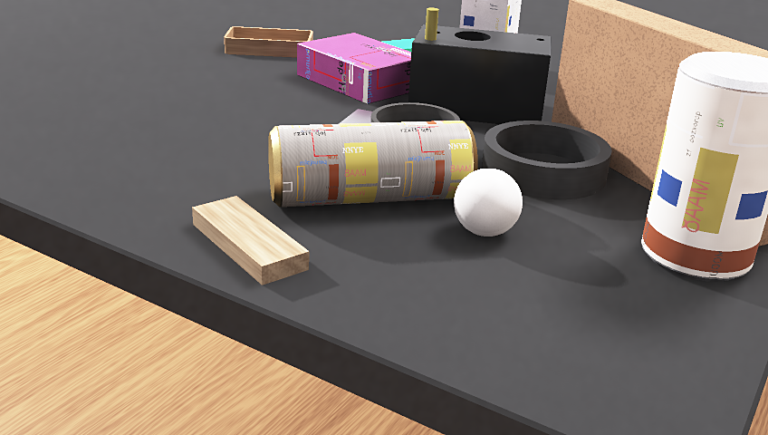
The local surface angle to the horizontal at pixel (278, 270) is 90 degrees.
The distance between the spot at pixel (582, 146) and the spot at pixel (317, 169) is 8.9 inches.
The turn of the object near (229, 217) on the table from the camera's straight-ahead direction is 39 degrees.
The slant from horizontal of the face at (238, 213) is 0 degrees.
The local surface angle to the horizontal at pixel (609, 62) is 90 degrees.
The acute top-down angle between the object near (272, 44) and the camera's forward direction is 89 degrees.
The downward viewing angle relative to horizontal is 27 degrees.
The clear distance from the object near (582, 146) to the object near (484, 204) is 1.8 inches.
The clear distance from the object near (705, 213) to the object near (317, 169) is 4.4 inches.
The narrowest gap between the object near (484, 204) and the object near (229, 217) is 3.9 inches.
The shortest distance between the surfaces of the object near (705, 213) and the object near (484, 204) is 3.0 inches.
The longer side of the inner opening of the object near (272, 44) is 3.3 inches.
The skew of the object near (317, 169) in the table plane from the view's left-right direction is 12 degrees.
